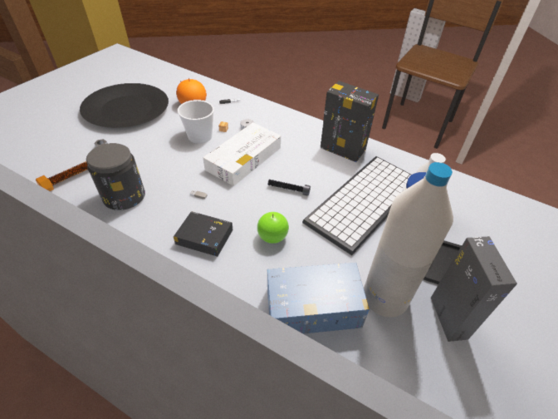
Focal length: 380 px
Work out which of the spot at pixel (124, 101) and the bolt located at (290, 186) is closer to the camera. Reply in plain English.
Depth-wise, of the spot at pixel (124, 101) and the bolt located at (290, 186), the nearer is the bolt located at (290, 186).
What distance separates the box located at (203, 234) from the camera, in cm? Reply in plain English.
The distance between the lens and the box located at (203, 234) is 75.9 cm.
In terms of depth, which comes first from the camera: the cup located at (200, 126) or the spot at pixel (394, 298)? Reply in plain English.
Of the cup located at (200, 126) and the spot at pixel (394, 298), the camera is closer to the spot at pixel (394, 298).
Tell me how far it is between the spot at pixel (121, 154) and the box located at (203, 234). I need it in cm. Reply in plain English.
The Euclidean distance from the spot at pixel (121, 154) to the box located at (203, 234) measures 22.7 cm.
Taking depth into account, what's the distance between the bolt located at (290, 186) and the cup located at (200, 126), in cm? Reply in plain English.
The bolt located at (290, 186) and the cup located at (200, 126) sit about 27.7 cm from each other.
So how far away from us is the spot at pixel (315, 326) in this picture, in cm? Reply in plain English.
In camera coordinates, the spot at pixel (315, 326) has a depth of 62.9 cm.
